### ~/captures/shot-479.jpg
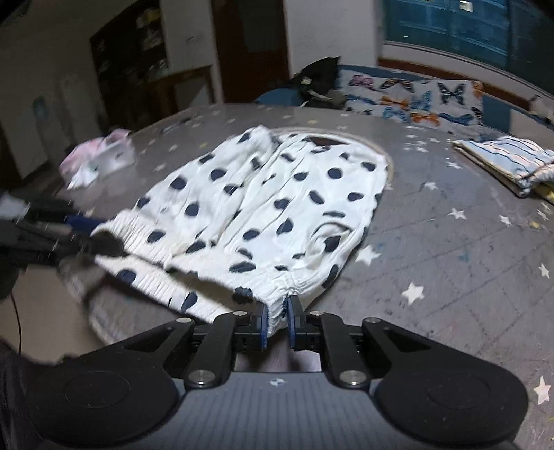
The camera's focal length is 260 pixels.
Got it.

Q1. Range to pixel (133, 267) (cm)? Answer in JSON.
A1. {"value_cm": 20.3}

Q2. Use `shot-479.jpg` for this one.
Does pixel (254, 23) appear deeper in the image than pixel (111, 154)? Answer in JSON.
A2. {"value": true}

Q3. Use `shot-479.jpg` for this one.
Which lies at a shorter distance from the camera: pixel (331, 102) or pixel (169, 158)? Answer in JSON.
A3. {"value": "pixel (169, 158)"}

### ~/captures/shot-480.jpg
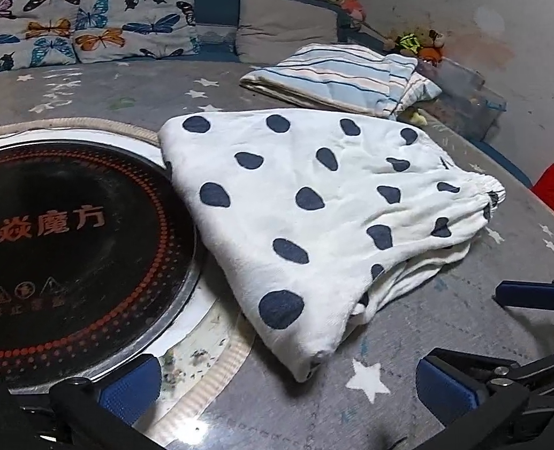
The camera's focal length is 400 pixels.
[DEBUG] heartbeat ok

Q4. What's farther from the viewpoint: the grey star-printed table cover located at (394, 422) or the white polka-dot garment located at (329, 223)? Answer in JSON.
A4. {"value": "white polka-dot garment"}

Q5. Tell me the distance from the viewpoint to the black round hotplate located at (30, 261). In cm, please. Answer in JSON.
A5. {"value_cm": 19.6}

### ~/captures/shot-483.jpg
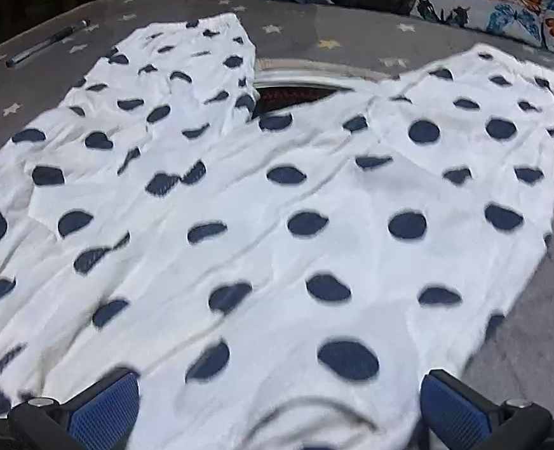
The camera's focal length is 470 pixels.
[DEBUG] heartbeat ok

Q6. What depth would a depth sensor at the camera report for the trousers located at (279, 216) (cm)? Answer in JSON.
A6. {"value_cm": 23.7}

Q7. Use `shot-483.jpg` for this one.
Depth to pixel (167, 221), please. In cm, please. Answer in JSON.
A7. {"value_cm": 23.7}

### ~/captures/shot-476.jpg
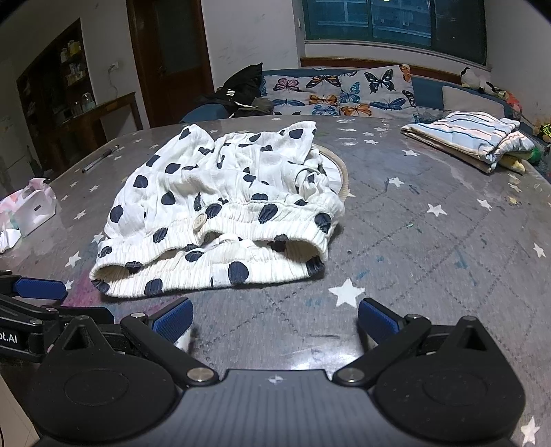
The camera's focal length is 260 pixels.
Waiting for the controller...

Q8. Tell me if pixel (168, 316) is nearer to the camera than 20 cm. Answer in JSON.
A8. {"value": true}

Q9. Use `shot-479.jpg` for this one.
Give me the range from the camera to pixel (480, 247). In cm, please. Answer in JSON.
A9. {"value_cm": 22.0}

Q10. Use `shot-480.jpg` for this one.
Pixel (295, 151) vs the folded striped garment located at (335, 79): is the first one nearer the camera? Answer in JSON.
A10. {"value": true}

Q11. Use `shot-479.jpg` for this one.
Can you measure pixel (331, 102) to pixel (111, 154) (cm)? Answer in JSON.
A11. {"value_cm": 144.9}

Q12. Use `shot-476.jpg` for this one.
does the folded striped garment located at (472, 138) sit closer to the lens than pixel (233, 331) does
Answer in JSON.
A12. {"value": false}

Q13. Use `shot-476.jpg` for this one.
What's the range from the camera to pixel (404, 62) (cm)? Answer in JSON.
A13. {"value_cm": 176.9}

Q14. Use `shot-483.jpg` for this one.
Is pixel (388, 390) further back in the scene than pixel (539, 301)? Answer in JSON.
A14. {"value": false}

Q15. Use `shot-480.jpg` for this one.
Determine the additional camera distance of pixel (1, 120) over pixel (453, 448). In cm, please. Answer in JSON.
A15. {"value_cm": 24.2}

